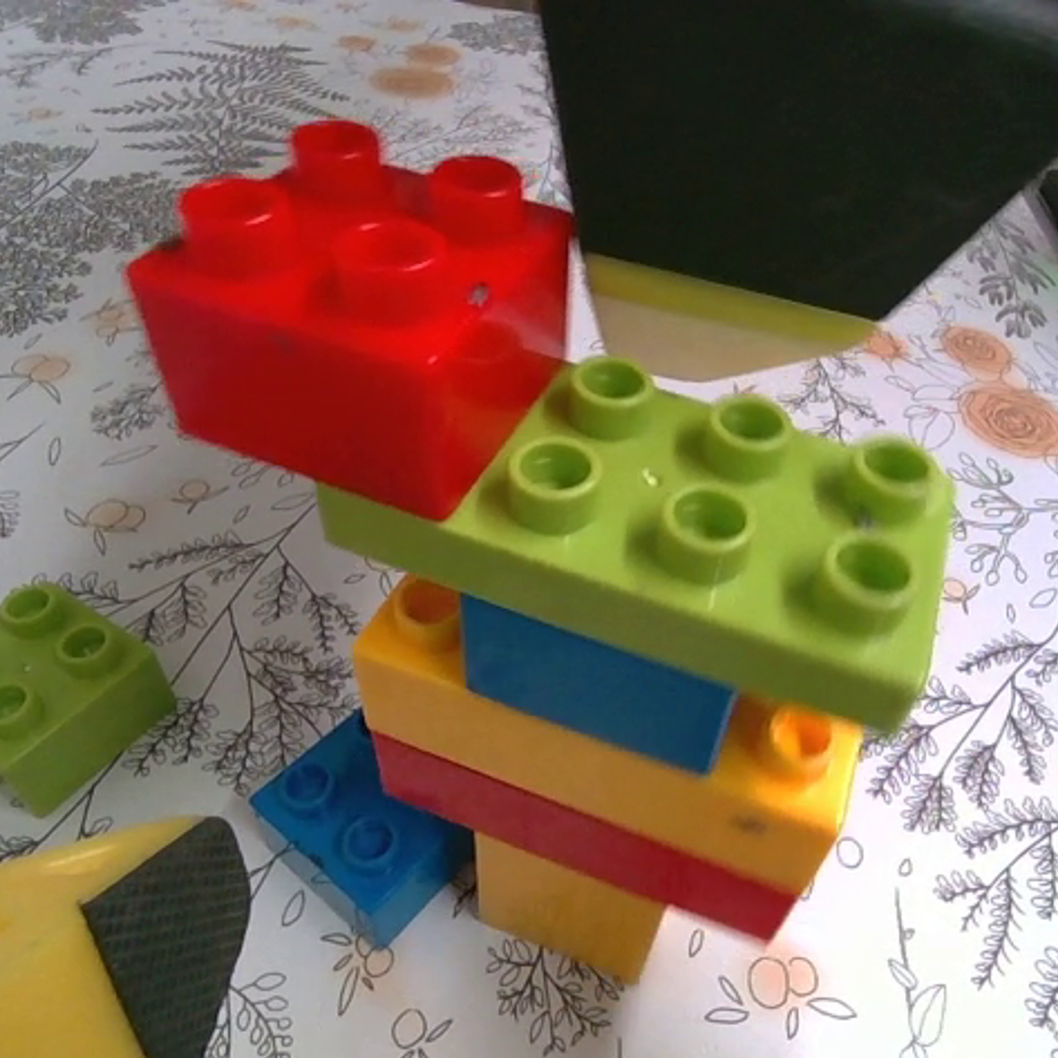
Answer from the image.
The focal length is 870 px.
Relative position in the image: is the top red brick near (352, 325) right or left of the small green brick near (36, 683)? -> Right
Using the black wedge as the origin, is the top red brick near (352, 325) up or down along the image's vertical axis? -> Down
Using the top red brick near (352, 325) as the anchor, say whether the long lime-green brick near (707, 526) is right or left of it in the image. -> Right
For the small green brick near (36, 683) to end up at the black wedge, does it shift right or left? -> Right
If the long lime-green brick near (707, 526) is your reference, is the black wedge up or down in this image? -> Up
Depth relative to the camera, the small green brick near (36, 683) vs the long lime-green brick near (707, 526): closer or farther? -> Farther
